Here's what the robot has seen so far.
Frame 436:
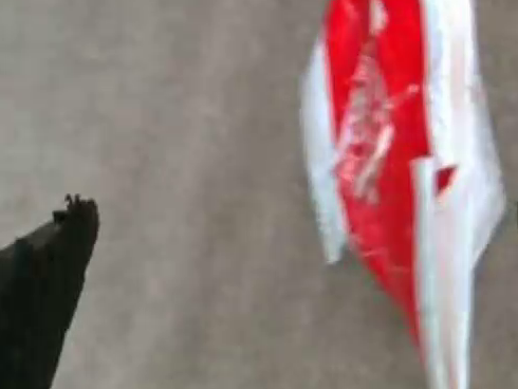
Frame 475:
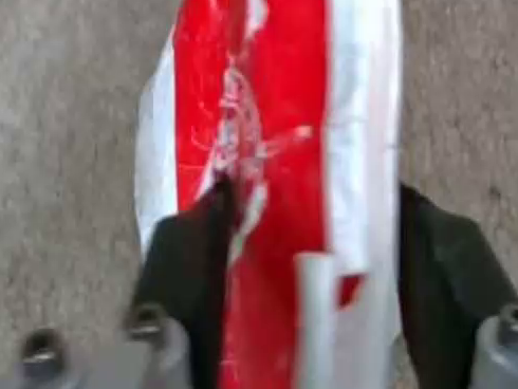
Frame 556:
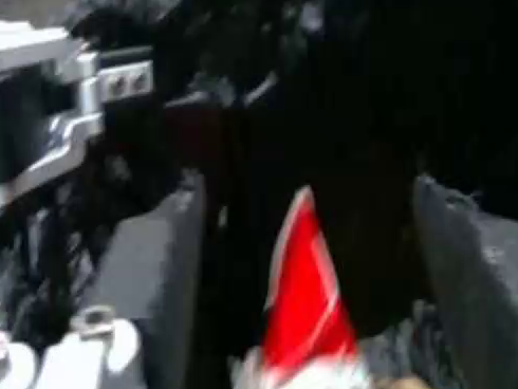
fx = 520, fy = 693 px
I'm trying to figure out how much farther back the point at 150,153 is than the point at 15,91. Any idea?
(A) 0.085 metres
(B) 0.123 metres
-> A
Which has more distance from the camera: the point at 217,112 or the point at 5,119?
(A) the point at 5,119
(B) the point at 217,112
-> B
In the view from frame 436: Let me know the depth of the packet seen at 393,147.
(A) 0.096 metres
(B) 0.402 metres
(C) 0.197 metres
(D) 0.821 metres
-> C
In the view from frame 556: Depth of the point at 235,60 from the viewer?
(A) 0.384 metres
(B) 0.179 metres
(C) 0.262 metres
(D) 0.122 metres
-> C
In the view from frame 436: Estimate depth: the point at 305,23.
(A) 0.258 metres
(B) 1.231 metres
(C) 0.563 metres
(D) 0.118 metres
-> A
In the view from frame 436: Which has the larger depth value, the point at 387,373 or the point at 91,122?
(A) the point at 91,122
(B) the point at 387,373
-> A
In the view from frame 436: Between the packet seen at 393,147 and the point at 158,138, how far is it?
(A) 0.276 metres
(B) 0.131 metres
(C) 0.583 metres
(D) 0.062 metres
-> B
